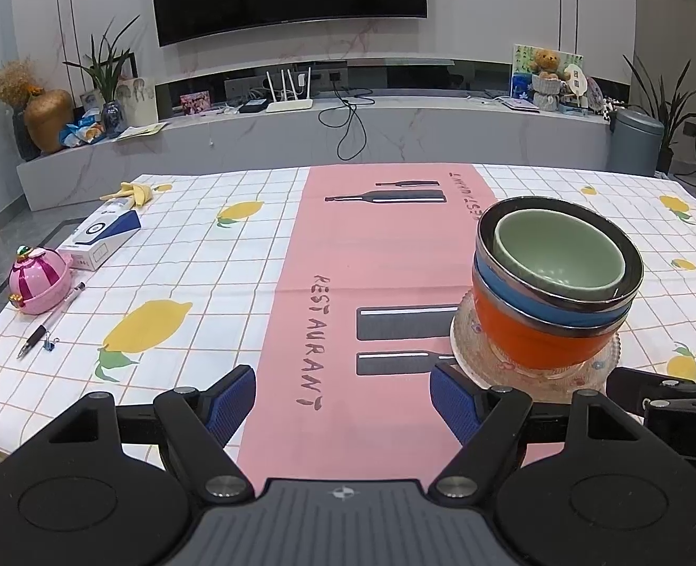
Query: So how far is the pink toy @ (38, 280) from pixel (465, 279)? Roughly is fine.
Result: 48 cm
Query: Which of these is closer to the viewer: pixel (457, 2) or the pen?
Result: The pen
Query: is the blue-white box behind pixel (259, 159) depth-wise
Write 1 for yes and 0 for no.
Result: 0
Query: Find the banana peel. Give the pixel, then the depth in centimetres.
Result: (129, 191), 60 cm
